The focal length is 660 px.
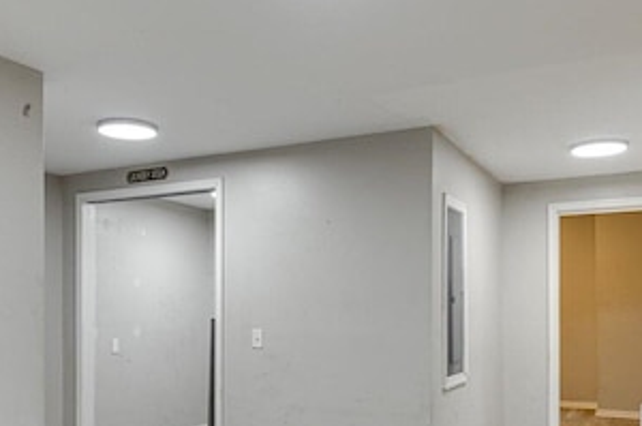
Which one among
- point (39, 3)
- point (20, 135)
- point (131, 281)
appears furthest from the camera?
point (131, 281)

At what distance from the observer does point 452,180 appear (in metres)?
4.22

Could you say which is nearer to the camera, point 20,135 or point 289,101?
point 20,135

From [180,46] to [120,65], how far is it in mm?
373

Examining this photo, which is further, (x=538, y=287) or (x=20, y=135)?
(x=538, y=287)

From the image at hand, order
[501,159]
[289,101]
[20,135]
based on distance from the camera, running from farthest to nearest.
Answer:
[501,159], [289,101], [20,135]

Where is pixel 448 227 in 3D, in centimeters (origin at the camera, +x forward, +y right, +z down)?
(413, 78, 11)

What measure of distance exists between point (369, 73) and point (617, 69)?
1.08 m

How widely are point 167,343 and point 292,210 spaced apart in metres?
2.61

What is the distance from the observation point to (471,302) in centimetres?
455

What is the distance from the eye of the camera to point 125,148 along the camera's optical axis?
175 inches

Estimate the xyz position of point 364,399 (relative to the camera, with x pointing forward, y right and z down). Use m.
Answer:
(3.81, 0.26, 1.10)

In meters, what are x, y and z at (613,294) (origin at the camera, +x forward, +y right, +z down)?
(7.79, 3.41, 0.98)

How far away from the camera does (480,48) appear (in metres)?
2.79

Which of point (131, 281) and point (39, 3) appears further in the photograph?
point (131, 281)

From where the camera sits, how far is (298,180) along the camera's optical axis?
4.25 m

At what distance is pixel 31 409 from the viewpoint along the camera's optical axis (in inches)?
108

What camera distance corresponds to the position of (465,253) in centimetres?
445

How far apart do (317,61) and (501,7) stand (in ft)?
2.63

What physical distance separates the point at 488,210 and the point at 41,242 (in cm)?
337

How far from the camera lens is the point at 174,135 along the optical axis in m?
4.09

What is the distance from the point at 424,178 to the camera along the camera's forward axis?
385 centimetres

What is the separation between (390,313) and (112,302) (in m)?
2.82
